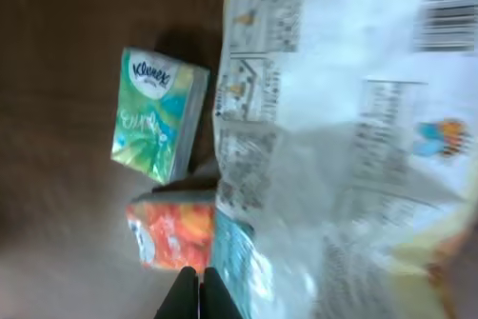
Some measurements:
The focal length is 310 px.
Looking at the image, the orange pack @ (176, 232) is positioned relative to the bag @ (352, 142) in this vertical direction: down.
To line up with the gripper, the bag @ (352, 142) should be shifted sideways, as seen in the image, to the left.
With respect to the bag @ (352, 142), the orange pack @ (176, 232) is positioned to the left in the frame.
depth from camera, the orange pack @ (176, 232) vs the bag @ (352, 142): farther
